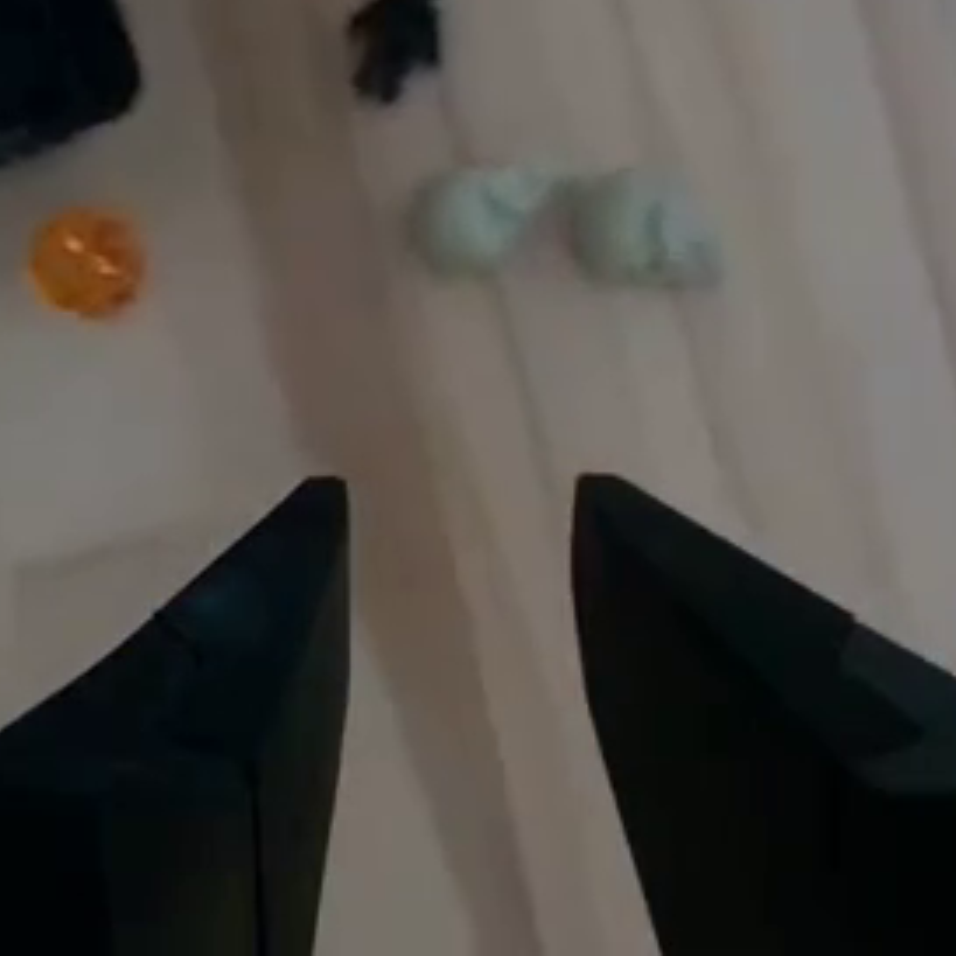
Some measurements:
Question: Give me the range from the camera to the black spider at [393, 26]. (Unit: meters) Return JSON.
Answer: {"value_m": 0.242}

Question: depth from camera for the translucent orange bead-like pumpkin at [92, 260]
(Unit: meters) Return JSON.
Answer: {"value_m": 0.234}

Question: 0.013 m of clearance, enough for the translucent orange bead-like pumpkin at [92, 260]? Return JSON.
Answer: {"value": false}

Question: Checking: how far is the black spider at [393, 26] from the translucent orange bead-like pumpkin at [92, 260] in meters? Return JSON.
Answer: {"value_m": 0.080}

